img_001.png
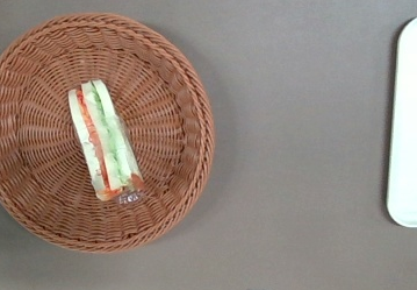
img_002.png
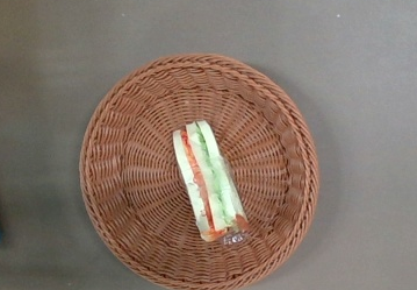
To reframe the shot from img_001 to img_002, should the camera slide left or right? Left
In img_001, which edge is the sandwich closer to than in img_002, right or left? Left
